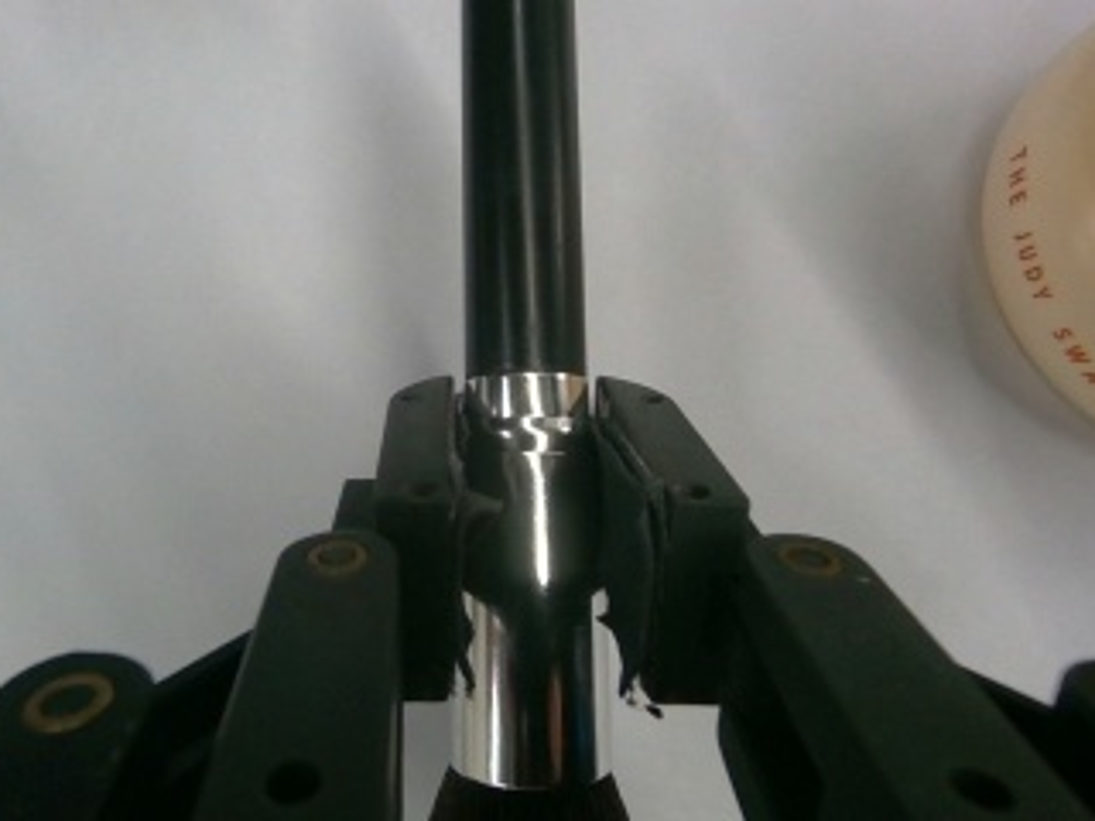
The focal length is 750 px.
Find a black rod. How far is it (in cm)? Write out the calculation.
Position in the image: (521, 145)
Edge pixels: (468, 188), (577, 187)
Size in the image = √((577 - 468)² + (188 - 187)²) = 109 px
Real size ≈ 1.4 cm
Depth = focal length × real size / size in the image = 750 × 1.4 / 109 = 9.6 cm
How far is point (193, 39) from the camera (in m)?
0.180
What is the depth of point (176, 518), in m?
0.163
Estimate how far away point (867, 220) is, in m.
0.166
